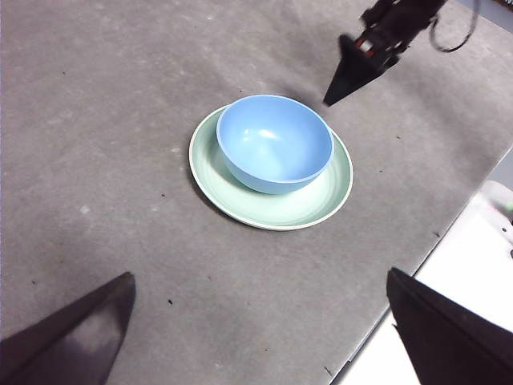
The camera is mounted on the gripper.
1. fingertips—the bowl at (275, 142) distance in cm? Just the number.
37.4
2. How far is the plate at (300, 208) from the end of the gripper fingers in cm? Just the number.
31.0
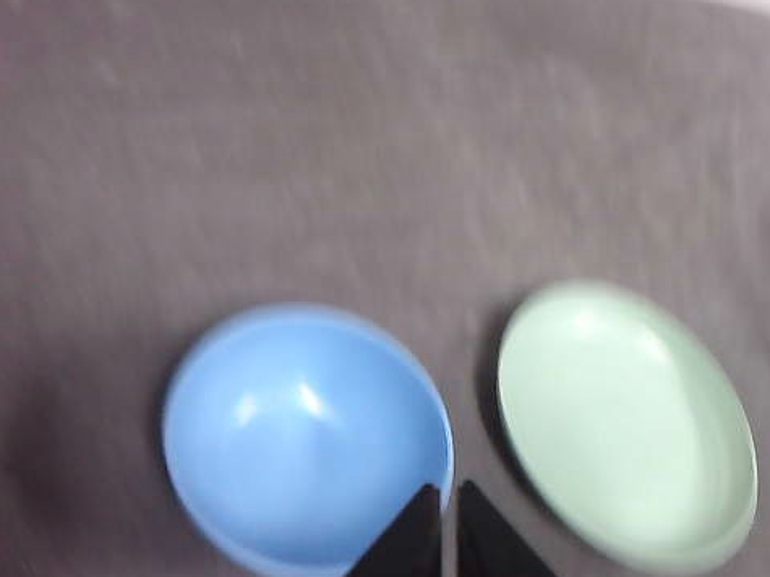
3. fingertips—the bowl at (305, 423) distance in cm? Just the number.
28.0
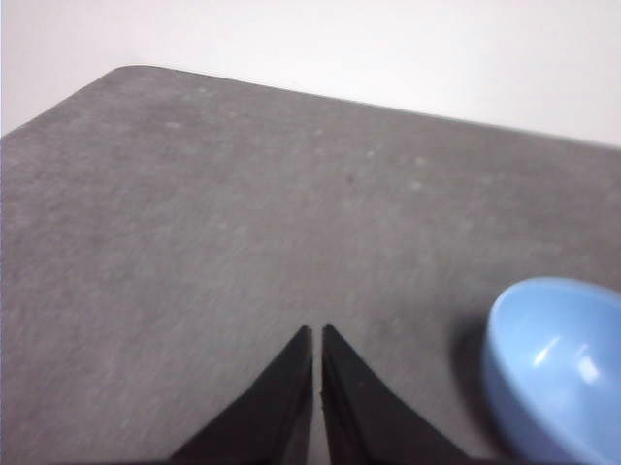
4. fingertips—the bowl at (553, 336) distance in cm? Just the number.
22.6
